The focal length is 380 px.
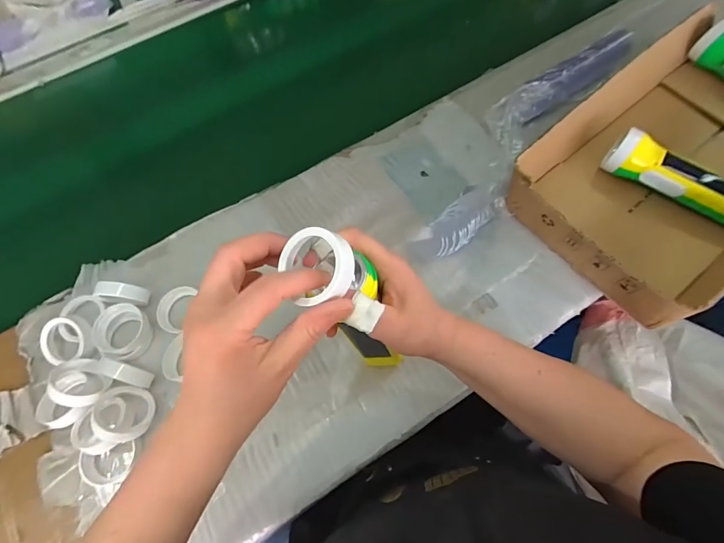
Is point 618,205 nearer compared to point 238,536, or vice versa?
point 238,536

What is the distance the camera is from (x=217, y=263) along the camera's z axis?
23.6cm

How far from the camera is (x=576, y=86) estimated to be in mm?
510

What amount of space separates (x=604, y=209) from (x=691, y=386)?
0.389 meters

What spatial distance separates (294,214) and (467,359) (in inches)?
11.14

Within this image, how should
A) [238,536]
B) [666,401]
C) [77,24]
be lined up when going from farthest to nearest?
[77,24] → [666,401] → [238,536]

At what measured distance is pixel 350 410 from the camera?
38.3cm

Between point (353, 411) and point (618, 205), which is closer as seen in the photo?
point (353, 411)

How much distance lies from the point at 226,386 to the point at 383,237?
0.290 m

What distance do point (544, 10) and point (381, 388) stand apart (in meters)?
0.728

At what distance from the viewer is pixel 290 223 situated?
1.560ft

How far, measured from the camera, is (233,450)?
0.801 feet

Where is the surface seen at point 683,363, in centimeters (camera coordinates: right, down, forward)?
(52.6, 15.0, 62.2)

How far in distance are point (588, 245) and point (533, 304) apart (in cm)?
8.4

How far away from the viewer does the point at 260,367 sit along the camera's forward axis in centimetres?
23.2

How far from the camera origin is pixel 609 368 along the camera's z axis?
1.934 ft

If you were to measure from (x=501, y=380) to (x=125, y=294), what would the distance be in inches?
15.24

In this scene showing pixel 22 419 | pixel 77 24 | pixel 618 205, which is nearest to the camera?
pixel 22 419

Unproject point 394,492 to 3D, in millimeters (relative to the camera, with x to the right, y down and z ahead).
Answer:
(30, 202, 347)

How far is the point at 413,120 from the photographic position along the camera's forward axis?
53.3 cm

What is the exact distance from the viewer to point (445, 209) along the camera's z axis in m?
0.470

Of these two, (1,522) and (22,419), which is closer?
(1,522)

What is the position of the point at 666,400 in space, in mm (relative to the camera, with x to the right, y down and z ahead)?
(440, 186, 549)
